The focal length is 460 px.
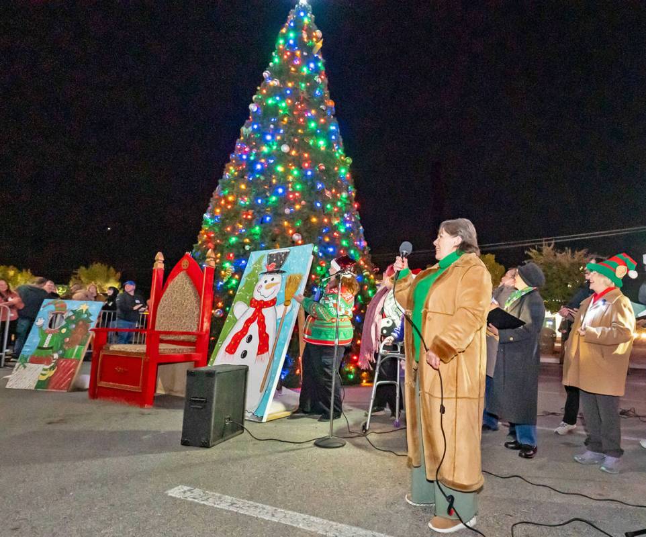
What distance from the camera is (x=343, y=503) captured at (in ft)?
9.41

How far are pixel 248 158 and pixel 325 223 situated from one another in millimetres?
1809

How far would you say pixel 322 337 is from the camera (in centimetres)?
524

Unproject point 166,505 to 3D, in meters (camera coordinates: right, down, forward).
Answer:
(-0.93, 1.41, 2.73)

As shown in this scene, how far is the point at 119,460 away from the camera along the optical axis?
3.54 meters

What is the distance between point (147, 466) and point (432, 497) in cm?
208

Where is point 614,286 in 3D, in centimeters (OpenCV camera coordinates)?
(265, 16, 418)

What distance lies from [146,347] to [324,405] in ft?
7.82

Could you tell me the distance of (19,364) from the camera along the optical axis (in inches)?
269

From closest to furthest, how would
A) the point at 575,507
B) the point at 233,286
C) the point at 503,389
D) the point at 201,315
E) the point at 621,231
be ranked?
the point at 575,507, the point at 503,389, the point at 201,315, the point at 233,286, the point at 621,231

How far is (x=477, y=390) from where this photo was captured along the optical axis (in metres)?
2.58

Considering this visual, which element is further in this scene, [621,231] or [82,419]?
[621,231]

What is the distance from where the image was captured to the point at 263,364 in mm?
5379

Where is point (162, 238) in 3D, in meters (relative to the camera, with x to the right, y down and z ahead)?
(-14.04, -2.62, 40.28)

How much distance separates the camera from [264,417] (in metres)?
5.02

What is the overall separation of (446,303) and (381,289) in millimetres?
2926

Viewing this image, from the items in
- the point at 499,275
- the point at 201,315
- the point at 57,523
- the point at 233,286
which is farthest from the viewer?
the point at 499,275

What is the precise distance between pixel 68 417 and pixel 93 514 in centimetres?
277

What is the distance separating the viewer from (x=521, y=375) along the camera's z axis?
4211 mm

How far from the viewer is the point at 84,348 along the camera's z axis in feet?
22.0

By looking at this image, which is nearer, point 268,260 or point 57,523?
point 57,523

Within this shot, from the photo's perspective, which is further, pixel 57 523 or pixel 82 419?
pixel 82 419

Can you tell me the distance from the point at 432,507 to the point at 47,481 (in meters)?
2.52
